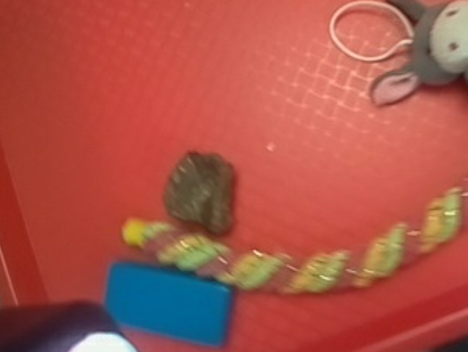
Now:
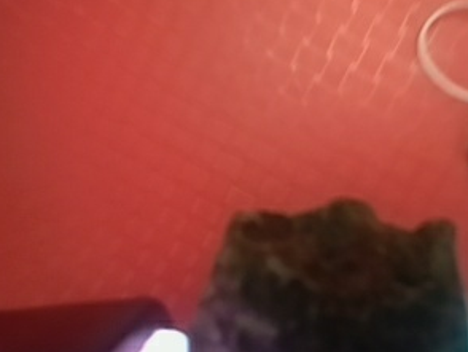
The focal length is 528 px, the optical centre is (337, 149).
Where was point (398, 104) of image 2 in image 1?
[322, 68]
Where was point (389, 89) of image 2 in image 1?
[316, 60]
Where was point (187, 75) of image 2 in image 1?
[195, 64]
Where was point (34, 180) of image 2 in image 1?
[102, 137]
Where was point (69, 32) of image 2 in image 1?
[124, 46]
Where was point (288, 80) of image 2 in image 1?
[256, 61]
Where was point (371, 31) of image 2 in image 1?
[303, 27]
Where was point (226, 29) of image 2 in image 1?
[217, 35]
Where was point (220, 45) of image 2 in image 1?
[214, 44]
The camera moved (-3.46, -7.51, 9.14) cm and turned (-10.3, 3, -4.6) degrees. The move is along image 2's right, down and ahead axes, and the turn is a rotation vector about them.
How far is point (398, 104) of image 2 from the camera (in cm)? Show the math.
Same point in image 1: (322, 68)
Lens distortion: small
Without the rotation = (322, 68) rotated by (10.3, -3, 4.6) degrees = (304, -35)
Parallax in y = -35 - 104 = -139 px
Pixels from centre = -35 - 149 = -184 px
Depth = (focal length * move down - pixels from centre * move ahead) / parallax = (528 * (-7.51) - (-184) * 9.14) / (-139) = (-3965.28 - (-1681.76)) / (-139) = -2283.52 / (-139) = 16.4 cm
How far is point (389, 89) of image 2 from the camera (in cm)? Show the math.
Same point in image 1: (316, 60)
Lens distortion: small
Without the rotation = (316, 60) rotated by (10.3, -3, 4.6) degrees = (298, -45)
Parallax in y = -45 - 89 = -134 px
Pixels from centre = -45 - 149 = -194 px
Depth = (focal length * move down - pixels from centre * move ahead) / parallax = (528 * (-7.51) - (-194) * 9.14) / (-134) = (-3965.28 - (-1773.16)) / (-134) = -2192.12 / (-134) = 16.4 cm
